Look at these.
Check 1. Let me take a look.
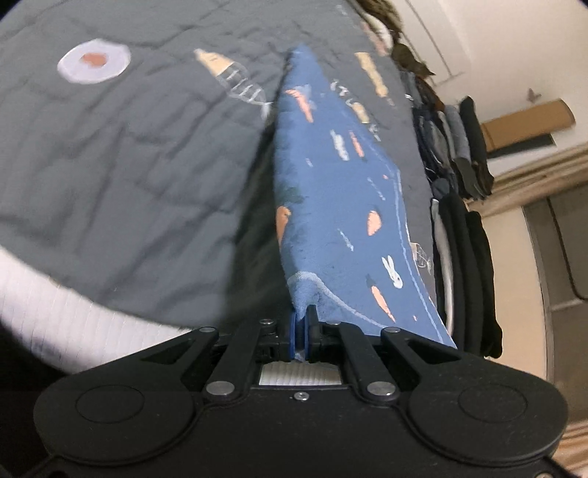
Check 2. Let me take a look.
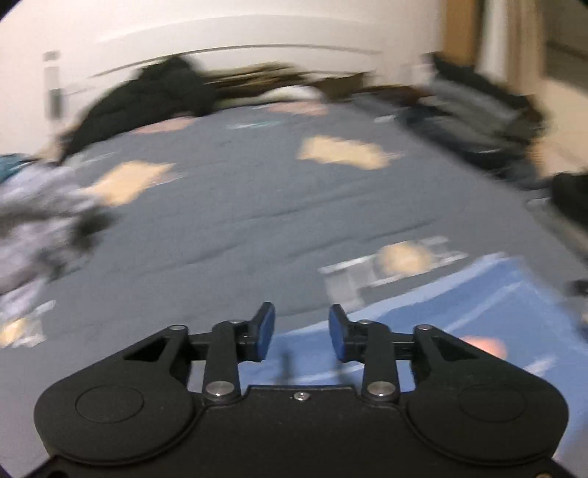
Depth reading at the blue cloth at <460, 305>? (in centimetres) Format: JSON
{"result_cm": 22.8}
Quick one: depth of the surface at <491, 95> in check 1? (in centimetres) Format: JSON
{"result_cm": 157.3}
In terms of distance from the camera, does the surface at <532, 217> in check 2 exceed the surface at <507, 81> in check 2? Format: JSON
{"result": false}
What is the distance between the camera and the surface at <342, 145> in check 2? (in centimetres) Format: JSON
{"result_cm": 60.4}
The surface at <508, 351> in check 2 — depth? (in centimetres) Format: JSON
{"result_cm": 17.8}
